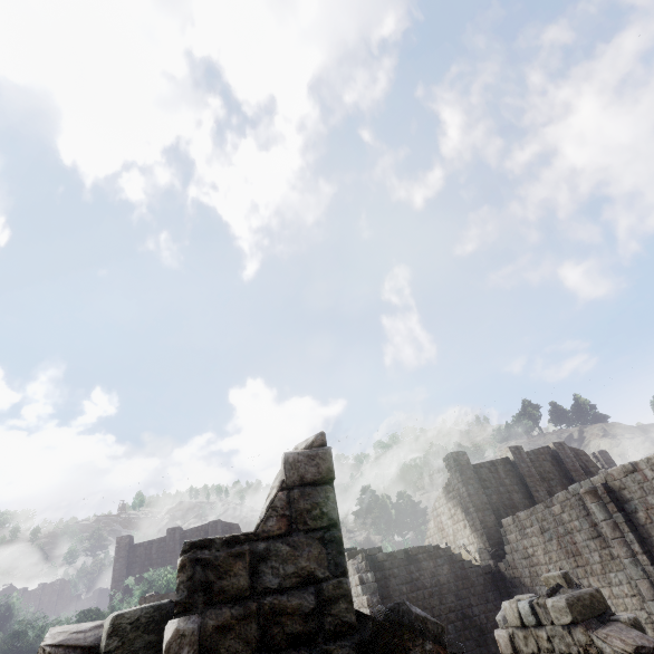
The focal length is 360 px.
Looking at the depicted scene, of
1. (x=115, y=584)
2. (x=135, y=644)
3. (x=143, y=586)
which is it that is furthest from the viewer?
(x=115, y=584)

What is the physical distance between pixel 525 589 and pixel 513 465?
28.5ft

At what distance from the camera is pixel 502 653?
7.32 m

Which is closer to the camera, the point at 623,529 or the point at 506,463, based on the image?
the point at 623,529

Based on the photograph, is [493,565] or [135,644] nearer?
[135,644]

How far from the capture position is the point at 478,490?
23964 mm

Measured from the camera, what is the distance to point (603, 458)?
33.8 meters

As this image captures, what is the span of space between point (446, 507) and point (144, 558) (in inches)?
1239

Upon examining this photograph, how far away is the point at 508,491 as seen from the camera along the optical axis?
24739 millimetres

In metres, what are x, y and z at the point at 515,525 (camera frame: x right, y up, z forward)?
(10.51, -11.17, 19.57)

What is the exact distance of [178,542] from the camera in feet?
124

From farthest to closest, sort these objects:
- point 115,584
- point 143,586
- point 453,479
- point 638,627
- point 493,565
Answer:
point 115,584, point 143,586, point 453,479, point 493,565, point 638,627

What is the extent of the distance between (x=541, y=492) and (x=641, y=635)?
23442 millimetres

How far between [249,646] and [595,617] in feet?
21.4

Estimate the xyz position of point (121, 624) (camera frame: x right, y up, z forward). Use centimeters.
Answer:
(-148, -217, 262)

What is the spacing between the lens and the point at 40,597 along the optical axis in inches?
3170

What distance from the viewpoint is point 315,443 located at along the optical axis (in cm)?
354

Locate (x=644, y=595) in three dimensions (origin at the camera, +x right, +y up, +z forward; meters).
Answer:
(11.79, -10.04, 12.88)

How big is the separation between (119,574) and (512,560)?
3682 cm

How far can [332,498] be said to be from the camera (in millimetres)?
3234

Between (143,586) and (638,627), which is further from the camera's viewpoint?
(143,586)

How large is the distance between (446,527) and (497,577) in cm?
579

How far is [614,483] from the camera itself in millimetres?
14337
